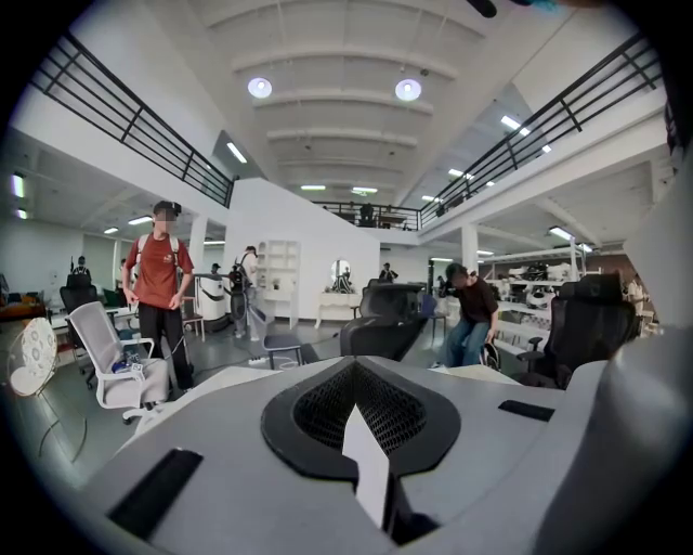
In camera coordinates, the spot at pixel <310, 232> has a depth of 11.7 feet.
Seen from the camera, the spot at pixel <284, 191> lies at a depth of 11.5 feet.
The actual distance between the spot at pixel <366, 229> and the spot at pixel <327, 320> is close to 9.8 feet.
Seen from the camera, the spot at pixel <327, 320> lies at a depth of 11.8 feet.
